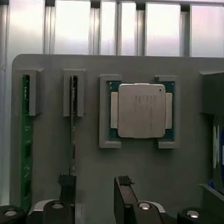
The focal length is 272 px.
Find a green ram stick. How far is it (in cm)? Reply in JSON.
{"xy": [26, 149], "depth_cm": 21.0}
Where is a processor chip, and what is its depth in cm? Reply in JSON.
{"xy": [139, 111], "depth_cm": 21.4}
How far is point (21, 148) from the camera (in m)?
0.201
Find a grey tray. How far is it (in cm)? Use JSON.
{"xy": [186, 149], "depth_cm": 22.8}
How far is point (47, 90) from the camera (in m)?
0.226
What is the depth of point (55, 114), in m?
0.225
